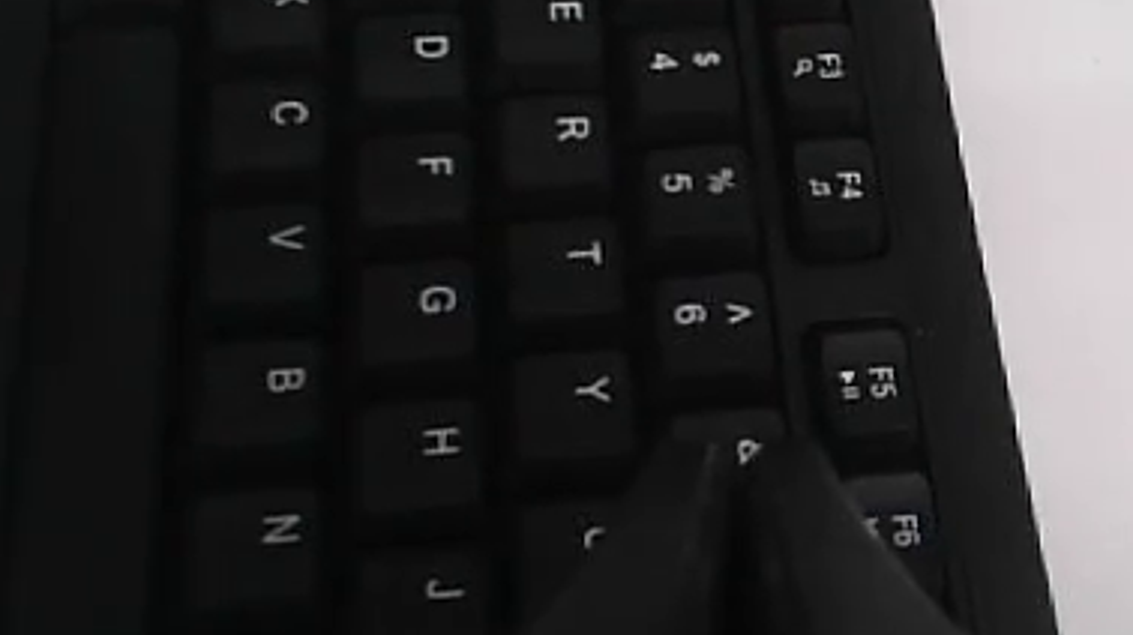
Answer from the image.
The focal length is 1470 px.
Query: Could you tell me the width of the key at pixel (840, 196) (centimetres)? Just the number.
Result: 1.2
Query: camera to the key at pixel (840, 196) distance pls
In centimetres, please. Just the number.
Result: 20.0
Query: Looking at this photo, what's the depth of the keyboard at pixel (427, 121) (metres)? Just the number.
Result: 0.203
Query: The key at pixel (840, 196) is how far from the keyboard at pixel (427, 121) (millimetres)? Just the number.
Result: 58
